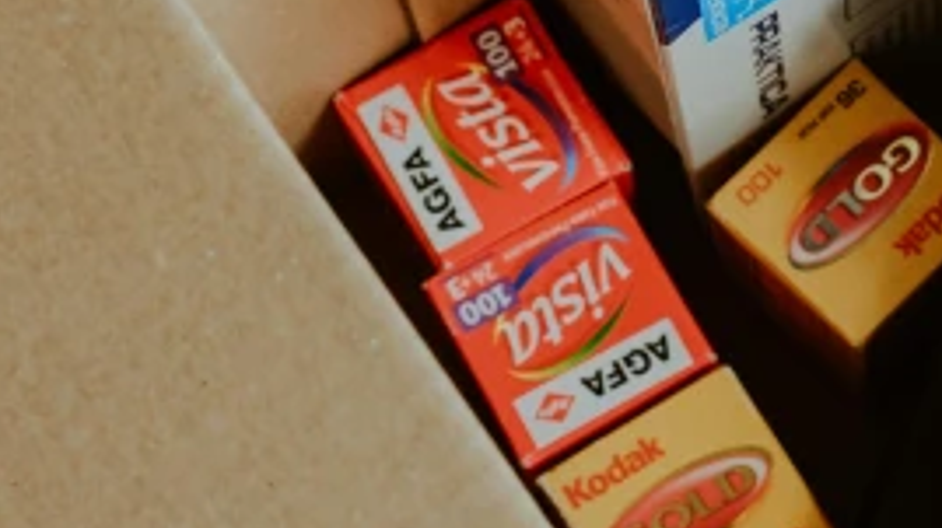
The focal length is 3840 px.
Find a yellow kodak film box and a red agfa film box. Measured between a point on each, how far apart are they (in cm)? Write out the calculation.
Yellow kodak film box: pixel (849, 211), depth ≈ 60.0 cm
Red agfa film box: pixel (481, 131), depth ≈ 60.5 cm
Gap in the image plane ≈ 5.9 cm
Depth gap = 60.5 - 60.0 = 0.5 cm
Distance = √(gap in the image plane² + depth gap²) = √(5.9² + 0.5²) = 5.9 cm
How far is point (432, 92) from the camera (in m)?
0.612
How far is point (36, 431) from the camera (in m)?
0.453
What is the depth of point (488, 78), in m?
0.613
